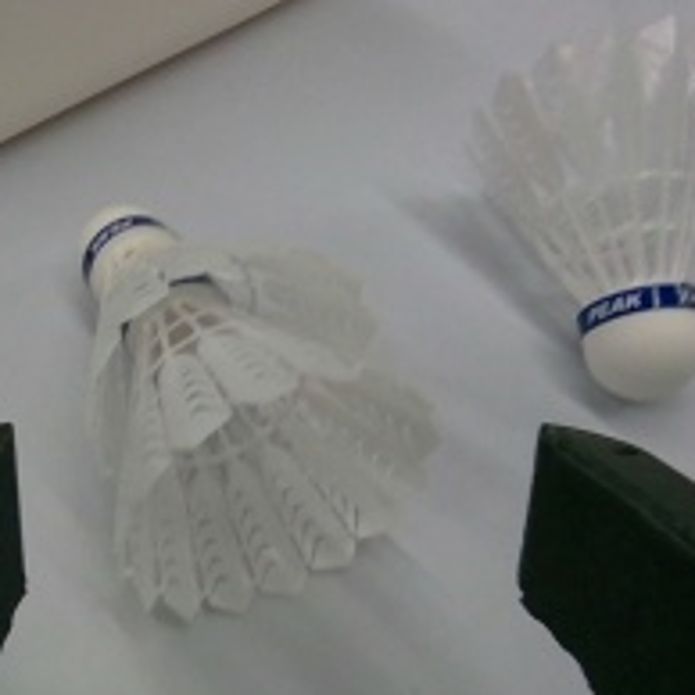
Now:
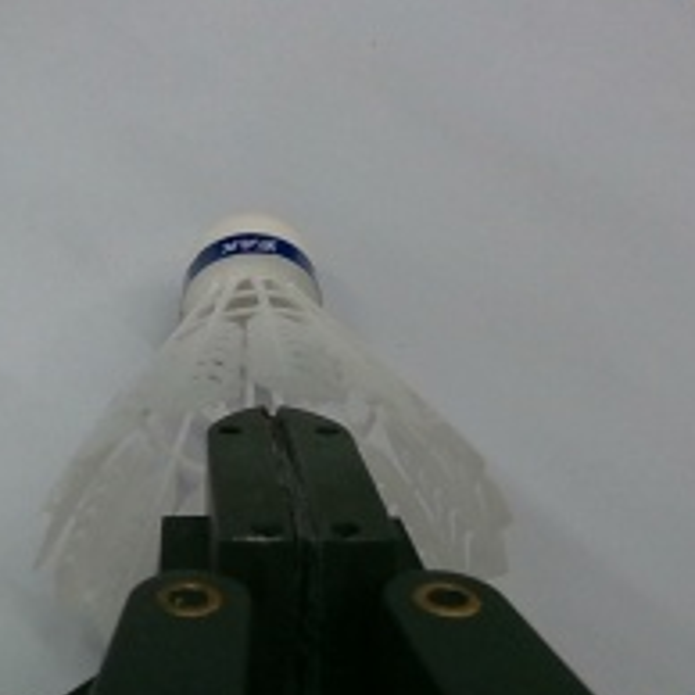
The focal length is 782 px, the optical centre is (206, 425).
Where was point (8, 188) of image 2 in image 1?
[492, 318]
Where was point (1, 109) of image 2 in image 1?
[475, 251]
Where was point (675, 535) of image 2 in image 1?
out of view
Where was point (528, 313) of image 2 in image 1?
out of view
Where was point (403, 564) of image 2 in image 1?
on the gripper
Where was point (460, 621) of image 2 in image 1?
on the gripper
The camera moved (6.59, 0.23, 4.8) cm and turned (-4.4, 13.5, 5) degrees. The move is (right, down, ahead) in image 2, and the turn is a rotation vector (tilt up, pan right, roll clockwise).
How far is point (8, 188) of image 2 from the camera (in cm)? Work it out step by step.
Same point in image 1: (492, 318)
Lens distortion: small
Without the rotation = (492, 318) rotated by (4.4, -13.5, -5) degrees = (287, 247)
Shift in x = 287 − 8 = 279 px
Pixels from centre = 287 − 206 = 81 px
Depth = (focal length × move right − pixels from centre × move ahead) ÷ shift = (782 × 6.59 − 81 × 4.8) ÷ 279 = (5153.38 − 388.8) ÷ 279 = 4764.58 ÷ 279 = 17.1 cm
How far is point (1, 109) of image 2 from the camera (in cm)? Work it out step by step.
Same point in image 1: (475, 251)
Lens distortion: small
Without the rotation = (475, 251) rotated by (4.4, -13.5, -5) degrees = (267, 182)
Shift in x = 267 − 1 = 266 px
Pixels from centre = 267 − 206 = 61 px
Depth = (focal length × move right − pixels from centre × move ahead) ÷ shift = (782 × 6.59 − 61 × 4.8) ÷ 266 = (5153.38 − 292.8) ÷ 266 = 4860.58 ÷ 266 = 18.3 cm
